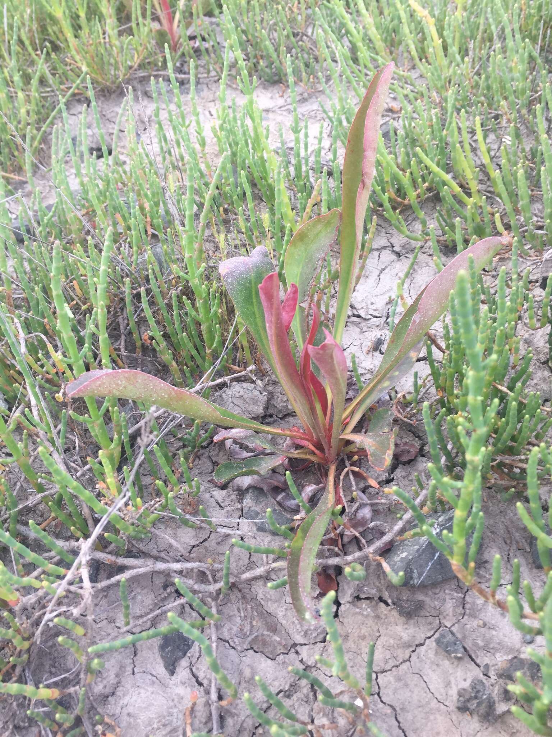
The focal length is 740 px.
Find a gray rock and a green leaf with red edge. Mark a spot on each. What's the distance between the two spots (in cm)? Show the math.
Gray rock: at (422, 556), depth ≈ 27.5 cm
Green leaf with red edge: at (358, 188), depth ≈ 29.4 cm
Offset across the image ≈ 14.2 cm
Depth offset = 29.4 − 27.5 = 1.9 cm
Straight-line distance = √(offset across the image² + depth offset²) = √(14.2² + 1.9²) = 14.3 cm
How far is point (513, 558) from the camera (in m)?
0.280
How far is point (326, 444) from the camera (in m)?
0.303
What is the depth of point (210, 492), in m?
0.323
